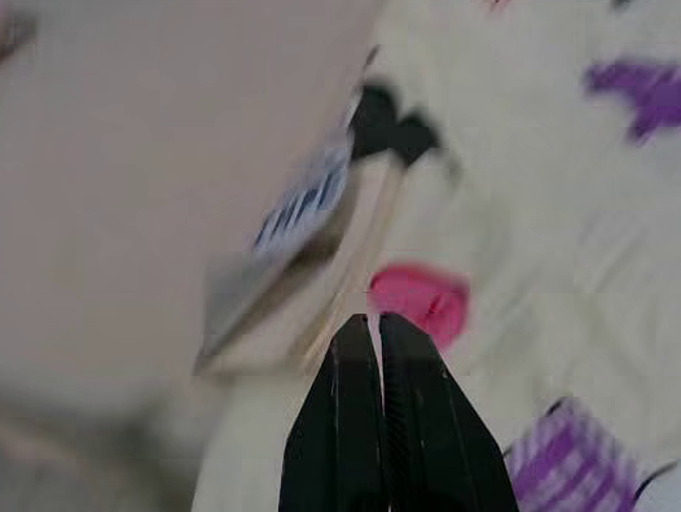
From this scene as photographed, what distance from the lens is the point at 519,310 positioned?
0.342m

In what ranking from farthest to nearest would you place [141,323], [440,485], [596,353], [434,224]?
[141,323] > [434,224] > [596,353] > [440,485]

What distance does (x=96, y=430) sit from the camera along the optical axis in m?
0.443

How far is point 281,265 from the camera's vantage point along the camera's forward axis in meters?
0.364

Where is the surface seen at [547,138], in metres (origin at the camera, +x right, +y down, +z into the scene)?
(0.167, -0.095, 0.431)

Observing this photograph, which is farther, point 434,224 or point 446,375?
point 434,224

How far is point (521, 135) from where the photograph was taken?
0.437 m

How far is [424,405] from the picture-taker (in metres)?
0.077

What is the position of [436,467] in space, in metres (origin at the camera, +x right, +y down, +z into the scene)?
(0.013, 0.028, 0.069)

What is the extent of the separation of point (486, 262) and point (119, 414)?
1.022ft

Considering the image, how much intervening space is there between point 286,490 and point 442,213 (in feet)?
1.134

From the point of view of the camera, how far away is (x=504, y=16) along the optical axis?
1.746 ft

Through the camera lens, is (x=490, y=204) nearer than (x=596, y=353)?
No

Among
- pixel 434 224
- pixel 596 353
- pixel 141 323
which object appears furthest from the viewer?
pixel 141 323

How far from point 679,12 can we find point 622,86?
0.121 meters

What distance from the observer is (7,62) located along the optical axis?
0.808 meters

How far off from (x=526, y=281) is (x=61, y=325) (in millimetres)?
408

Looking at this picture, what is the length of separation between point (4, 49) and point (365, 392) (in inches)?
37.52

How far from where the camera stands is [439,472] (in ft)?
0.224

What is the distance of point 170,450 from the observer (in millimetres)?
409

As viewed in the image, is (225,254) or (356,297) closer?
(356,297)

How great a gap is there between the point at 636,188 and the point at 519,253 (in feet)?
0.343

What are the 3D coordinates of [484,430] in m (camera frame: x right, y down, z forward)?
(0.021, 0.025, 0.076)
